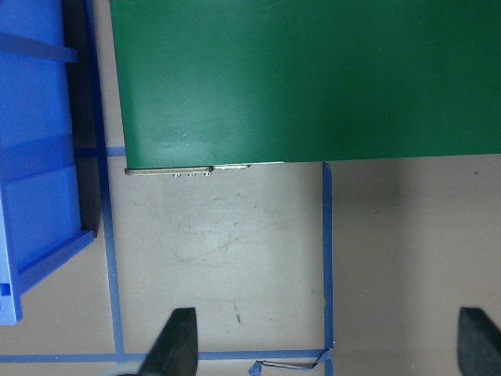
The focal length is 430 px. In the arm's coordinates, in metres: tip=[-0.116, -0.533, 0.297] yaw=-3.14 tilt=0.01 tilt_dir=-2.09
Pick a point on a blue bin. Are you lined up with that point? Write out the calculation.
Blue bin: pixel (42, 234)
Going straight down, the gripper lands at: (310, 186)
Gap right in the image ~ -0.247 m
Gap up in the image ~ -0.028 m
Image right, in the arm's axes = (cos(yaw), sin(yaw)) = (cos(-3.14), sin(-3.14)) = (-1.000, -0.002)
Image up, in the arm's axes = (-sin(yaw), cos(yaw)) = (0.002, -1.000)
Move = gap right * image right + gap up * image up = -0.247 * (-1.000, -0.002) + (-0.028) * (0.002, -1.000) = (0.247, 0.028) m
New position = tip + move = (-0.116, -0.533) + (0.247, 0.028) = (0.131, -0.505) m
Distance to move = sqrt(0.247**2 + 0.028**2) = 0.249 m
Lined up (within 0.02 m)? 0.249 >= 0.02, so no
